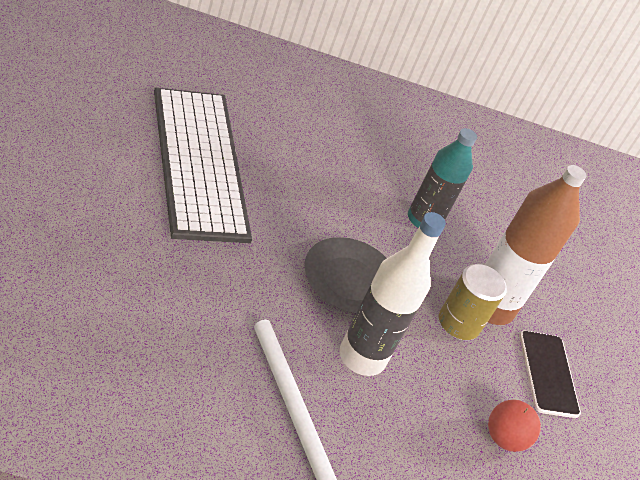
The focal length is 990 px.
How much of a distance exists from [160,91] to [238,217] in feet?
1.053

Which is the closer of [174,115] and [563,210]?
[563,210]

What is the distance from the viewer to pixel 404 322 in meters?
1.397

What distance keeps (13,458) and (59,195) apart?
469 millimetres

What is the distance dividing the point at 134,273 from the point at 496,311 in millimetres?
584

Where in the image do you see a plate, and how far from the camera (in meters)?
[342, 270], 1.610 meters

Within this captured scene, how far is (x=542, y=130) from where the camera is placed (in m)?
2.063

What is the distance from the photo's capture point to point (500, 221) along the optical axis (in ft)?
5.970

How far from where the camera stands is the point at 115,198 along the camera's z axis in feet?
5.181

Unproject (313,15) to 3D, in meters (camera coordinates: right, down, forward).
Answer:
(-0.013, -0.447, 1.970)

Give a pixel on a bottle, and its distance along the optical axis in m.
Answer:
(444, 178), 1.656 m

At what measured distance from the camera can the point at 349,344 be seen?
1462 mm

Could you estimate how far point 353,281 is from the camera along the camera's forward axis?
1.601 metres

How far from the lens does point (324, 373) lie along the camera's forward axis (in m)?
1.461

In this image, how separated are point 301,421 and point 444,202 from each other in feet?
1.687

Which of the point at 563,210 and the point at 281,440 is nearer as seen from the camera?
the point at 281,440

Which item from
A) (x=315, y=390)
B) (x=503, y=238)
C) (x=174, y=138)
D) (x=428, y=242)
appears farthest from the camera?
(x=174, y=138)

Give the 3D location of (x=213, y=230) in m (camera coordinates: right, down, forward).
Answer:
(-0.169, -0.015, 1.571)

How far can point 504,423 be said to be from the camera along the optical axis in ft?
4.662
